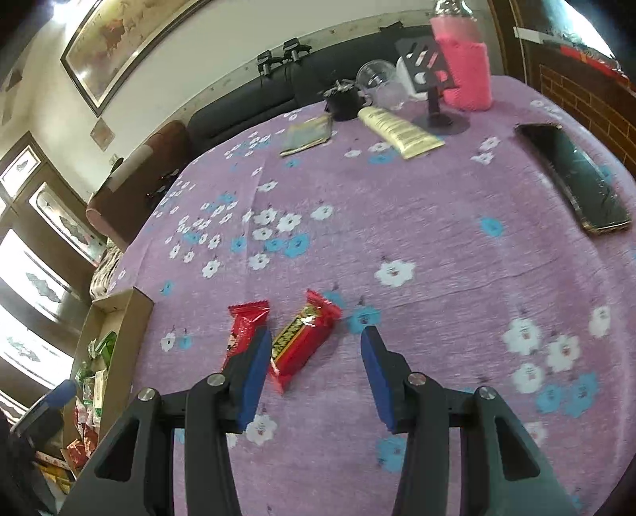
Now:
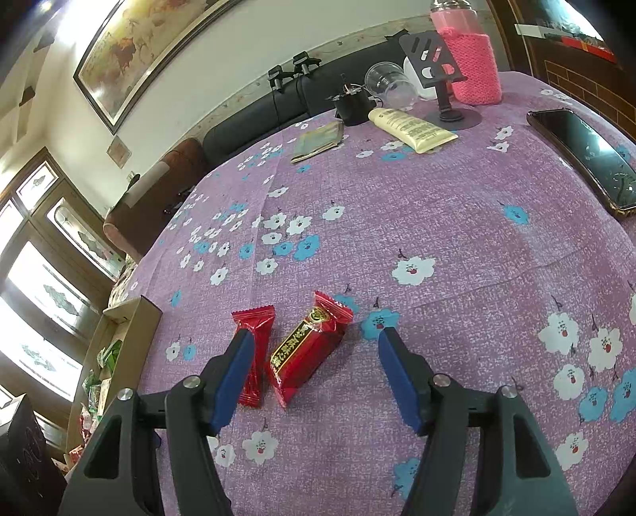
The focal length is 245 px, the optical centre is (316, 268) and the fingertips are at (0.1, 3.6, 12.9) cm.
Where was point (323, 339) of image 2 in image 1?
[315, 333]
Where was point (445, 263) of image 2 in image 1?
[424, 268]
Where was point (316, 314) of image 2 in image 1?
[309, 311]
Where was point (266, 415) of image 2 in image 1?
[264, 400]
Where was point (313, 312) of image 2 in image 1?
[305, 308]
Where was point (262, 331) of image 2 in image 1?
[257, 324]
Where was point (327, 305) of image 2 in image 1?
[318, 302]
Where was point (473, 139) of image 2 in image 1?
[459, 147]
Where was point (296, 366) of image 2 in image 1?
[292, 357]
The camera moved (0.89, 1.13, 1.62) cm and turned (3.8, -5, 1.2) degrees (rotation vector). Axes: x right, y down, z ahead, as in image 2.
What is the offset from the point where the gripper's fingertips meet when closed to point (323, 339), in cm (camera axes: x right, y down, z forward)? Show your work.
Match in image 1: (315, 333)
Lens distortion: small
Without the rotation = (315, 333) rotated by (-3.8, 5, -1.2) degrees = (338, 351)
Parallax in x = 338 - 323 = 15 px
Pixels from centre = 338 - 316 = 22 px
Depth = (focal length × move right - pixels from centre × move ahead) / parallax = (245 × 0.89 - 22 × 1.62) / 15 = (218.05 - 35.64) / 15 = 182.41 / 15 = 12.2 cm
Right of the camera = (x - centre x) × depth / focal length = (323 - 316) × 12.2 / 245 = 0.3 cm
Down from the camera = (y - centre y) × depth / focal length = (339 - 268) × 12.2 / 245 = 3.5 cm
Offset = (right, down, depth) - fingertips = (0.3, 3.5, 12.2) - (0.1, 3.6, 12.9) = (0.2, -0.1, -0.7) cm
Between the fingers? yes
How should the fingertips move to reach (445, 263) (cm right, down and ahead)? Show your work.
Match in image 1: (424, 268)
Lens distortion: significant, but it mostly cancels in the depth
Without the rotation = (424, 268) rotated by (-3.8, 5, -1.2) degrees = (451, 282)
Parallax in y = 282 - 263 = 19 px
Pixels from centre = 282 - 268 = 14 px
Depth = (focal length × move down - pixels from centre × move ahead) / parallax = (245 × 1.13 - 14 × 1.62) / 19 = (276.85 - 22.68) / 19 = 254.17 / 19 = 13.4 cm
Right of the camera ≈ 7.8 cm
Down from the camera ≈ -0.3 cm
Offset = (right, down, depth) - fingertips = (7.8, -0.3, 13.4) - (0.1, 3.6, 12.9) = (7.7, -3.9, 0.5) cm
Between the fingers? no
